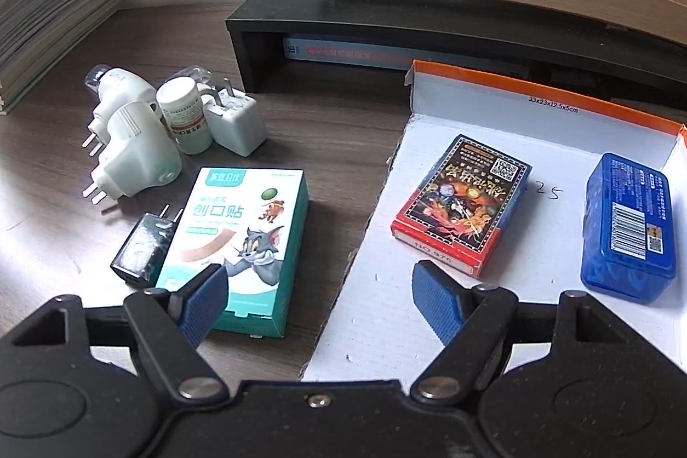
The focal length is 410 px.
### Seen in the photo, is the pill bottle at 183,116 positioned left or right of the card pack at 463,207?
Left

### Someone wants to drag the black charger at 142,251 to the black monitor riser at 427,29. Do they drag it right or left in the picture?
Right

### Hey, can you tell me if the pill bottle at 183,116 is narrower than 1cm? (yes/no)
No

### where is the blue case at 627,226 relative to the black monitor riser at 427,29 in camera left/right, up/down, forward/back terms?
10.1cm right, 13.4cm down, 8.8cm back

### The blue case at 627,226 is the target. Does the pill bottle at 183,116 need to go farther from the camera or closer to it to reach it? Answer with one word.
Closer

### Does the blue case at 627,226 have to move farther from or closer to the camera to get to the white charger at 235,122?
Farther

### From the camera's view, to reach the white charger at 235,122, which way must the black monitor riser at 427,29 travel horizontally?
Left

